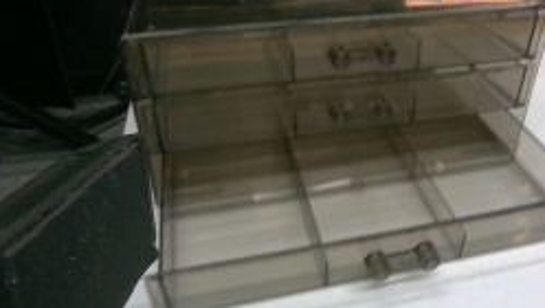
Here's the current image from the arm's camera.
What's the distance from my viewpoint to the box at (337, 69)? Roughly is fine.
~25 cm
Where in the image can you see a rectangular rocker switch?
Rectangular rocker switch not found
